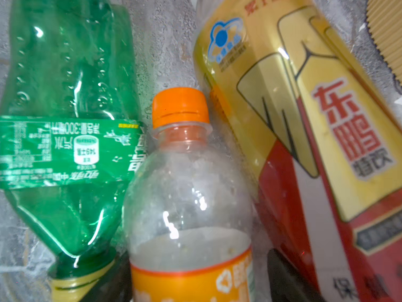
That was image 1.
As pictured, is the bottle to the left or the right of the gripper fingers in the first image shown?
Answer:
Left
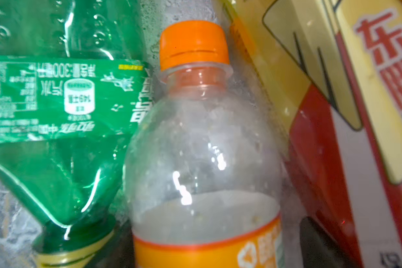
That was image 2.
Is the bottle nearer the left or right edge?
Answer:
Left
